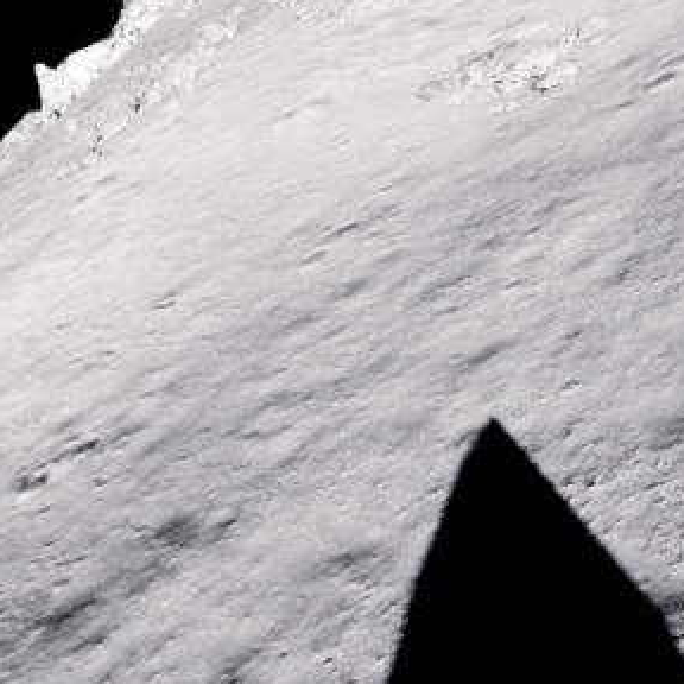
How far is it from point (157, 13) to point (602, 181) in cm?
3856

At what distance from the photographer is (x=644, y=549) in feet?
22.6

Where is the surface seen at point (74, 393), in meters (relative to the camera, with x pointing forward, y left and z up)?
(19.71, 6.15, -1.33)

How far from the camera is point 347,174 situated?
845 inches

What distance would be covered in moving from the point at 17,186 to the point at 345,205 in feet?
65.9

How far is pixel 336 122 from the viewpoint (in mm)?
24304

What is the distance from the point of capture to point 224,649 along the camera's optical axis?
925 cm

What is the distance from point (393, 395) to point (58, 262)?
18.4 metres

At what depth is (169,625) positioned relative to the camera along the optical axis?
10277 millimetres

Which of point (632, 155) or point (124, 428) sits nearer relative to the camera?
point (632, 155)

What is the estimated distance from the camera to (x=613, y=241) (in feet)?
40.9

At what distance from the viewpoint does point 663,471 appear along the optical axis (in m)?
7.58

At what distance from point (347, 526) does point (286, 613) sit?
1.41 m

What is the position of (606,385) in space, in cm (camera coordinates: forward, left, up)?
(940, -345, -57)

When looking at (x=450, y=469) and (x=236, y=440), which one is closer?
(x=450, y=469)

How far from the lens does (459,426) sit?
1049cm

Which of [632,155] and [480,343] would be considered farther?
[632,155]

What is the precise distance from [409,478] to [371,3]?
2325 centimetres

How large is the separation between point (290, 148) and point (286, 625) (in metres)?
18.0

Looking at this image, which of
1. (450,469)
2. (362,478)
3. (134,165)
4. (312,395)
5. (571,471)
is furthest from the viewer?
(134,165)

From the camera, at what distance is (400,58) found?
2541cm

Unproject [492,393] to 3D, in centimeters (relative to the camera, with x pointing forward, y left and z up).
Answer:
(1073, -221, -75)

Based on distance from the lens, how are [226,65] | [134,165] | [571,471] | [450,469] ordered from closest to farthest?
[571,471] → [450,469] → [134,165] → [226,65]
